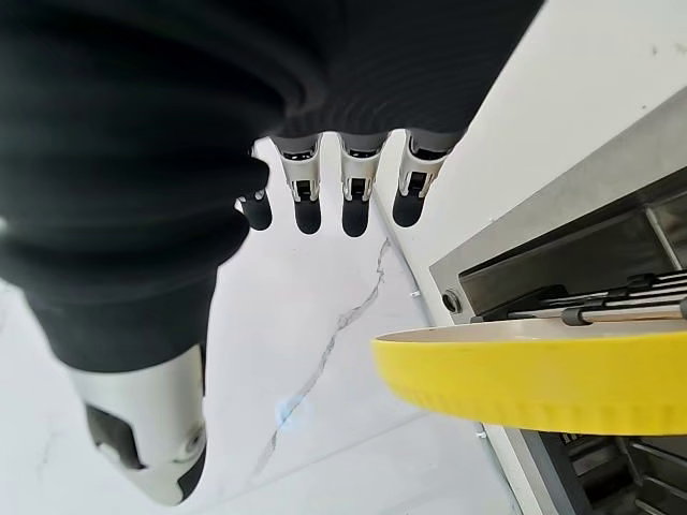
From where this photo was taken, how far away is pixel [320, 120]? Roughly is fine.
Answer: 8 cm.
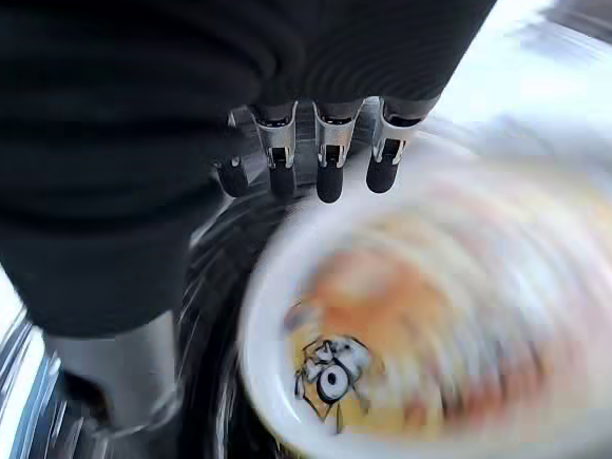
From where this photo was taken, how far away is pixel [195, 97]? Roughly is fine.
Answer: 5 cm.
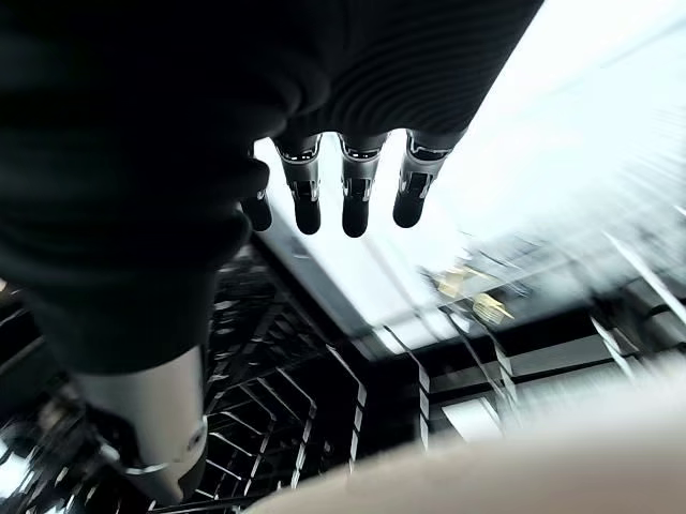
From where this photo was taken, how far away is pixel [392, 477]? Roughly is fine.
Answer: 9 cm.
